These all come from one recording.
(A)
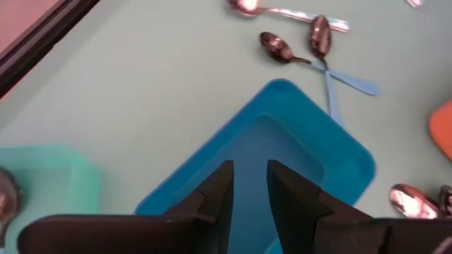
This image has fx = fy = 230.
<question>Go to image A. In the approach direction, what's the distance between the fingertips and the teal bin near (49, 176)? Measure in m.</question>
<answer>The teal bin near (49, 176) is 0.106 m ahead.</answer>
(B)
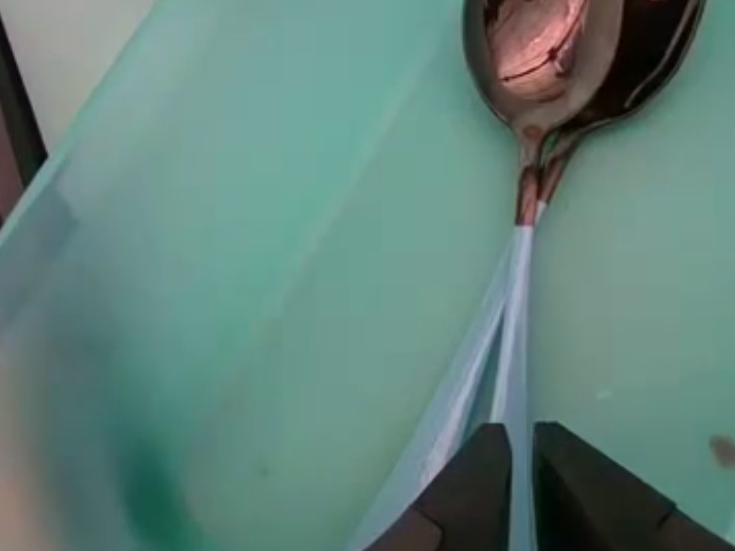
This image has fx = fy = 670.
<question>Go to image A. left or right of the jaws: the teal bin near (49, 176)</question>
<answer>Left, that's it.</answer>
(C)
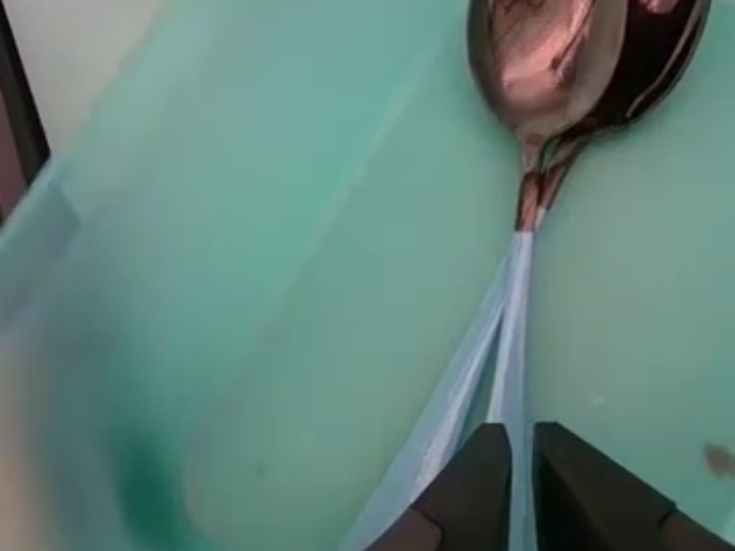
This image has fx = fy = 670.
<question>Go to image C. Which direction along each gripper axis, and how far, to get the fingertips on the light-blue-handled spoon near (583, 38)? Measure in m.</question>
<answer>You'd move 0.016 m to the right, 0.065 m up and 0.051 m forward.</answer>
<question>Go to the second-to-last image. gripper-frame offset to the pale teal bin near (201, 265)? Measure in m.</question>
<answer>0.067 m to the left, 0.018 m up and 0.050 m forward to get there.</answer>
